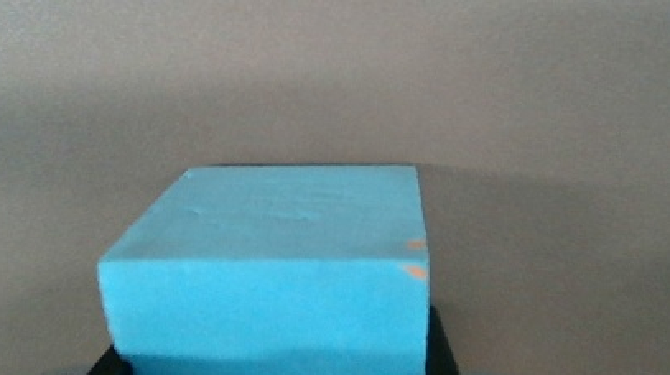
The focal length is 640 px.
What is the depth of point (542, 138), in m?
0.167
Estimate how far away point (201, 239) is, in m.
0.123
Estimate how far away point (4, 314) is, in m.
0.191
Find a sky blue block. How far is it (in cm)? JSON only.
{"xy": [264, 293], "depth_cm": 11.5}
